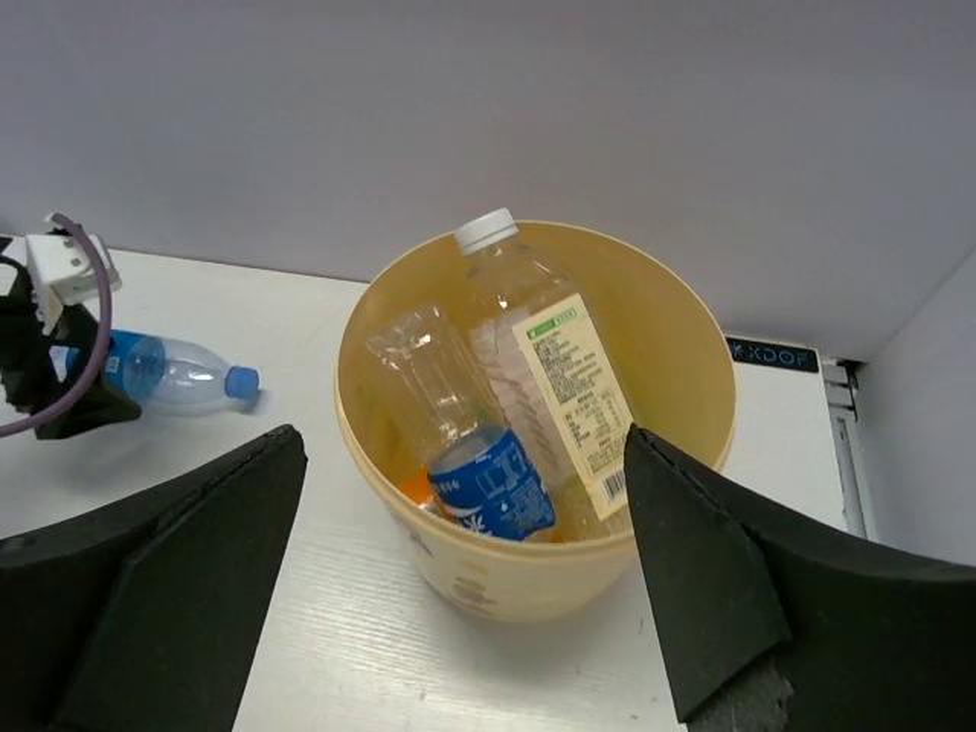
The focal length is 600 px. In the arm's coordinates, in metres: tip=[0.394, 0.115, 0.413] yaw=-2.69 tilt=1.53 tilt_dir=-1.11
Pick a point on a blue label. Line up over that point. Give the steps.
Blue label: pixel (496, 496)
Going straight down, the gripper lands at: (481, 695)
Offset right in the image ≈ 0.010 m
Offset up in the image ≈ 0.082 m
Image right, in the arm's axes = (cos(yaw), sin(yaw)) = (cos(-2.69), sin(-2.69)) = (-0.900, -0.436)
Image up, in the arm's axes = (-sin(yaw), cos(yaw)) = (0.436, -0.900)
Move = offset right · image right + offset up · image up = 0.010 · (-0.900, -0.436) + 0.082 · (0.436, -0.900) = (0.027, -0.078) m
New position = tip + move = (0.394, 0.115) + (0.027, -0.078) = (0.421, 0.037) m
Length of the move = √(0.027² + (-0.078)²) = 0.083 m
Lined up already (within 0.02 m)? 0.083 ≥ 0.02, so no
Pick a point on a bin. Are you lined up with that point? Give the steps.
Bin: pixel (662, 336)
Going straight down, the gripper lands at: (481, 695)
Offset right in the image ≈ 0.124 m
Offset up in the image ≈ 0.194 m
Image right, in the arm's axes = (cos(yaw), sin(yaw)) = (cos(-2.69), sin(-2.69)) = (-0.900, -0.436)
Image up, in the arm's axes = (-sin(yaw), cos(yaw)) = (0.436, -0.900)
Move = offset right · image right + offset up · image up = 0.124 · (-0.900, -0.436) + 0.194 · (0.436, -0.900) = (-0.027, -0.229) m
New position = tip + move = (0.394, 0.115) + (-0.027, -0.229) = (0.367, -0.114) m
Length of the move = √((-0.027)² + (-0.229)²) = 0.231 m
Lined up (within 0.02 m)? 0.231 ≥ 0.02, so no
